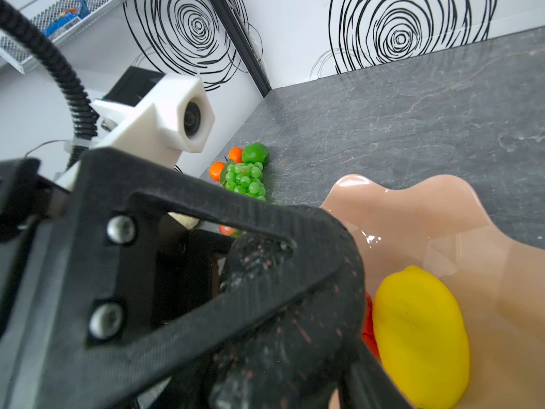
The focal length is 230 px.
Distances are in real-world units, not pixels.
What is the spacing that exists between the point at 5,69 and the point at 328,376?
2.196 ft

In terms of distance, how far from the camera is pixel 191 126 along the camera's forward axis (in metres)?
0.131

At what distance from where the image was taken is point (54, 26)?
395mm

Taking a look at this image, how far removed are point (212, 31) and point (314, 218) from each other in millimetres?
781

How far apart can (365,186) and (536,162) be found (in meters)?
0.173

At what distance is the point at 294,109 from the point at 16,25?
1.785ft

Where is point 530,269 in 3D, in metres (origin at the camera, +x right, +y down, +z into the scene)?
(0.169, 0.040, 0.146)

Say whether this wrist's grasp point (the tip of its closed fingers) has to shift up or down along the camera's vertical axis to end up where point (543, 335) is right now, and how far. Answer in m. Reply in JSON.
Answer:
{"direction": "down", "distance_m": 0.024}

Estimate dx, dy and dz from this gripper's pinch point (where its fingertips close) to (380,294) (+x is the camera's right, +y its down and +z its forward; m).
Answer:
(0.084, 0.016, 0.083)

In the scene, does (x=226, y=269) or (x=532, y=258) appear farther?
(x=532, y=258)

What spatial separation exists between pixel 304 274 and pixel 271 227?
0.65 inches

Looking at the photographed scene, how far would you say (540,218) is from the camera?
0.203 m

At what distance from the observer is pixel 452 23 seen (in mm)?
419

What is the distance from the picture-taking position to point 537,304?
5.50 inches

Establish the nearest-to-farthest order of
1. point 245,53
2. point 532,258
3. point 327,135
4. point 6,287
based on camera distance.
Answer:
point 6,287
point 532,258
point 327,135
point 245,53

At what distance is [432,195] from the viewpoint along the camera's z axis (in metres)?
0.206

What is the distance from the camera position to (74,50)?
478mm

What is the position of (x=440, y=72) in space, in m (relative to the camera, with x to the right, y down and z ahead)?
(0.288, -0.211, 0.384)

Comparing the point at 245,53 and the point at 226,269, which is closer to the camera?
the point at 226,269

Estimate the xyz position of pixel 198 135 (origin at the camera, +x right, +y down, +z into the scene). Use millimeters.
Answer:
(-44, -38, 137)

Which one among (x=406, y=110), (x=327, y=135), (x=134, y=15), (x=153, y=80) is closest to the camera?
(x=153, y=80)

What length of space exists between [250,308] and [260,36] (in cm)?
81.5

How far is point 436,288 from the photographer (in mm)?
164

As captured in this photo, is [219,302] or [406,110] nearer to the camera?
[219,302]

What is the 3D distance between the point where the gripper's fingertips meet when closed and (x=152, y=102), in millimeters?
117

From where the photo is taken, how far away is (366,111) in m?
0.428

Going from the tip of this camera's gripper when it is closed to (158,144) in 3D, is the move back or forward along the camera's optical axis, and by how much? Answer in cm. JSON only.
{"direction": "forward", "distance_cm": 2.8}
